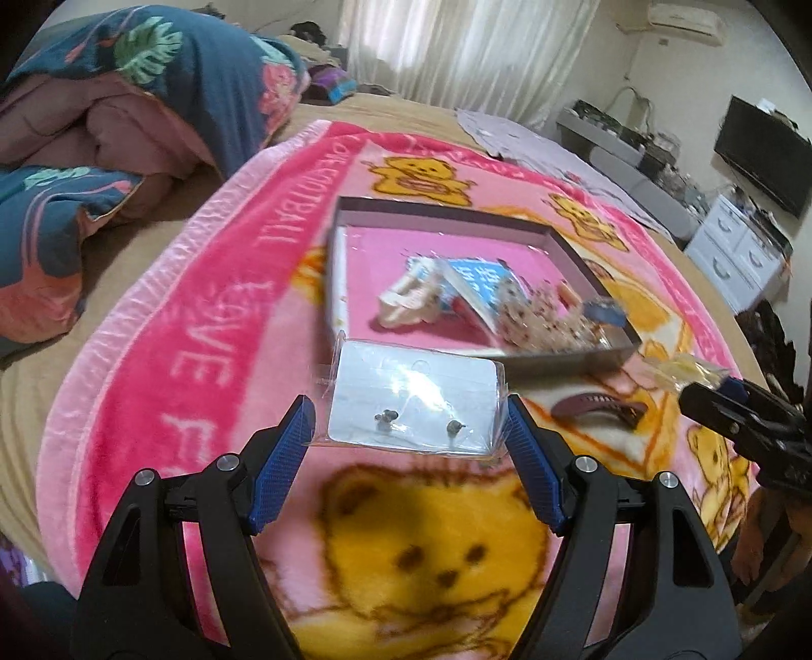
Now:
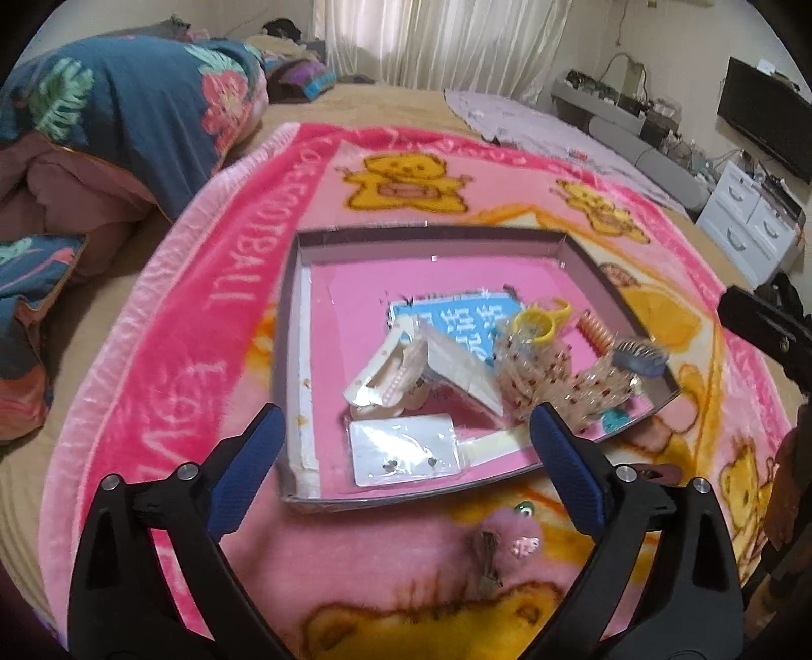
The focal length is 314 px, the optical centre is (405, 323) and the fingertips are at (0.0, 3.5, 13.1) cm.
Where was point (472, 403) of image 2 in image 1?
[475, 318]
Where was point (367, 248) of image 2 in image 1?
[393, 217]
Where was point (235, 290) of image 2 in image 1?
[280, 235]
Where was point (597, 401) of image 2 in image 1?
[569, 341]
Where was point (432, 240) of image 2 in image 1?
[444, 219]
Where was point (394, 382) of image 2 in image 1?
[417, 294]
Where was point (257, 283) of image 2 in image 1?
[300, 232]
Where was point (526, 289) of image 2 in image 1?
[514, 262]
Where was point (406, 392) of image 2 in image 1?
[425, 303]
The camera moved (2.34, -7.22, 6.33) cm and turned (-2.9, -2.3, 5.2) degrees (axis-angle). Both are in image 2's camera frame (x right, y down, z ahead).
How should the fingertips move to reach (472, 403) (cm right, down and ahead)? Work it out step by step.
Same point in image 1: (475, 318)
Lens distortion: small
With the camera's turn undone = (475, 318) rotated by (2.9, 2.3, -5.2) degrees = (487, 295)
Parallax in y = 295 − 403 = -108 px
Pixels from centre = 295 − 323 = -28 px
Depth = (focal length × move down − pixels from centre × move ahead) ÷ parallax = (314 × (-7.22) − (-28) × 6.33) ÷ (-108) = (-2267.08 − (-177.24)) ÷ (-108) = -2089.84 ÷ (-108) = 19.4 cm
Right of the camera ≈ 4.3 cm
Down from the camera ≈ 5.1 cm
Offset = (right, down, depth) − fingertips = (4.3, 5.1, 19.4) − (0.0, 3.5, 13.1) = (4.3, 1.6, 6.3) cm
Between the fingers? no
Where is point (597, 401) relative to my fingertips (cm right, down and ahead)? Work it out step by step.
Same point in image 1: (569, 341)
Lens distortion: too large to triangulate
Depth ≈ 18.5 cm
Right of the camera ≈ 13.4 cm
Down from the camera ≈ 5.5 cm
Offset = (right, down, depth) − fingertips = (13.4, 5.5, 18.5) − (0.0, 3.5, 13.1) = (13.4, 2.0, 5.4) cm
Between the fingers? no
